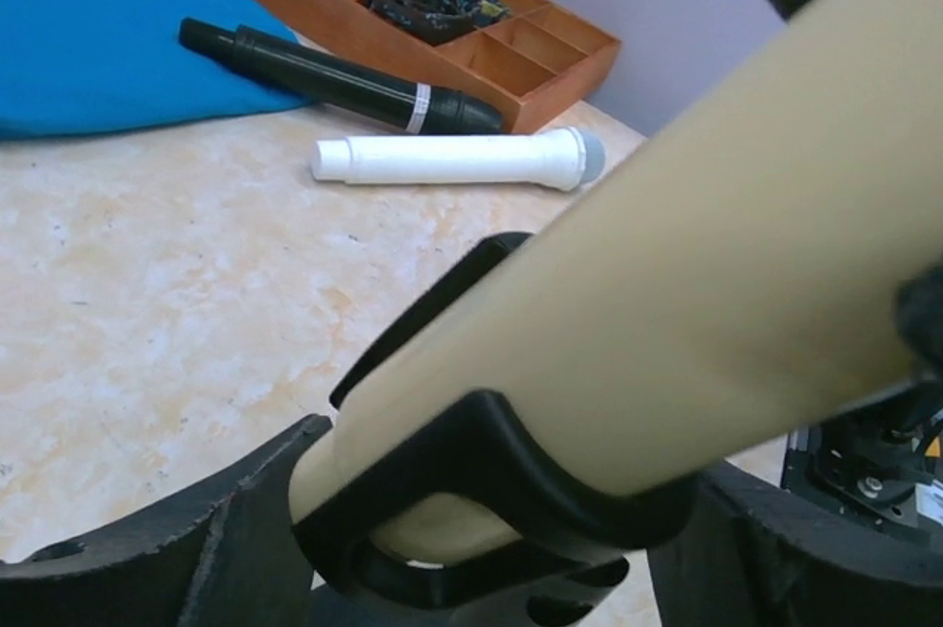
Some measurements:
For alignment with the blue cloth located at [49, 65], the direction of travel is left.
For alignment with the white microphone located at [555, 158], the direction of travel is right.
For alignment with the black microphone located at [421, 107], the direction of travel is left.
